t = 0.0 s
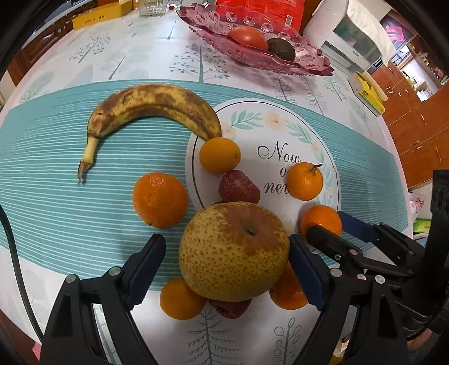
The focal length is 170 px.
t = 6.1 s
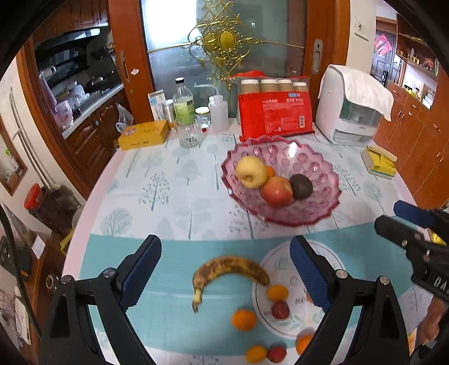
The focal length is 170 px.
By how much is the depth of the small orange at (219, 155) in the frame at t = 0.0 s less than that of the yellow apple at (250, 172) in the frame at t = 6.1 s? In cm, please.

21 cm

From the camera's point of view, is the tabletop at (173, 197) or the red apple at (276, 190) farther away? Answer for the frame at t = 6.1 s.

the tabletop

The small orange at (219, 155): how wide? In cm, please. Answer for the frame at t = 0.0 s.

4 cm

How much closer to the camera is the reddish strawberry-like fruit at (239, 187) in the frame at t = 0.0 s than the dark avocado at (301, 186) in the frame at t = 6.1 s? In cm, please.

23 cm

